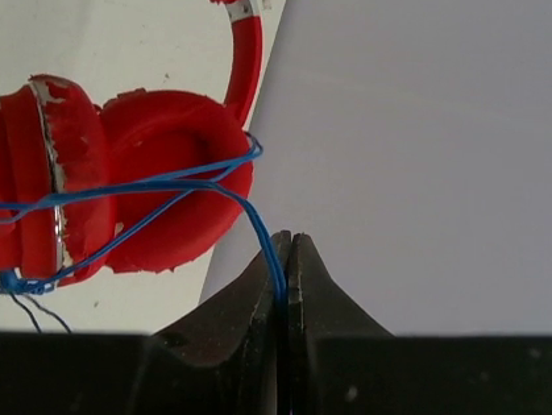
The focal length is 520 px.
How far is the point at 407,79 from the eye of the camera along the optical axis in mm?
698

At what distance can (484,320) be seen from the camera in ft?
2.133

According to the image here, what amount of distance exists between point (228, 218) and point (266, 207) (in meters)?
0.545

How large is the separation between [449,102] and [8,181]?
590 millimetres

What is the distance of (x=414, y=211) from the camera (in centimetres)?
69.0

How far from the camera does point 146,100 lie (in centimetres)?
24.3

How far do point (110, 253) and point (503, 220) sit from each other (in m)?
0.543

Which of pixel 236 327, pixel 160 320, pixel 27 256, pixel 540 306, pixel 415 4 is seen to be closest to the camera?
pixel 236 327

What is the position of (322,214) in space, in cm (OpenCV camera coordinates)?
(6.8, 0.9, 75.3)

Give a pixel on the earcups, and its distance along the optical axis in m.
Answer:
(84, 141), 0.208 m

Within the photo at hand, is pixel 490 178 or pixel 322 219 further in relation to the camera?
pixel 322 219

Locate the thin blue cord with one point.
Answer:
(154, 179)

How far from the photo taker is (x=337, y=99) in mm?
747

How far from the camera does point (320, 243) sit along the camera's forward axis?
2.469 ft

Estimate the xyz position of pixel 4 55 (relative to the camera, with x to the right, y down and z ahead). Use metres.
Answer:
(-0.230, -0.129, 0.445)

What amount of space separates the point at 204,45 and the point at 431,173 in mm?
341

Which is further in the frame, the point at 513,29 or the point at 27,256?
the point at 513,29

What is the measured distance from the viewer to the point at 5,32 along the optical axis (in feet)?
1.443

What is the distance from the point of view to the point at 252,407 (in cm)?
6.2
